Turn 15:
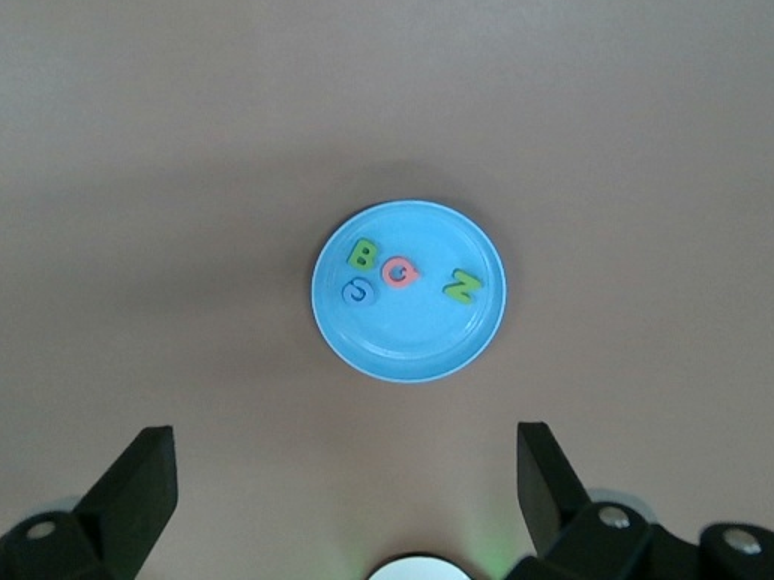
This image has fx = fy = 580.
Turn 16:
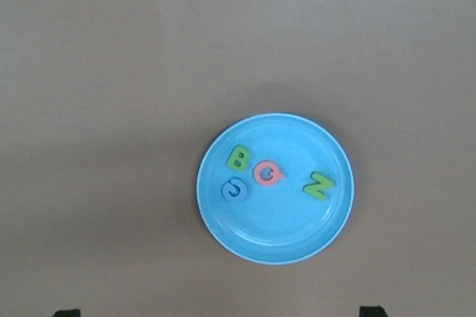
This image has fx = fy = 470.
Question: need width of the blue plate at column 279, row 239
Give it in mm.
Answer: 198 mm

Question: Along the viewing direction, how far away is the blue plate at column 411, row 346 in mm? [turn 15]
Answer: 623 mm

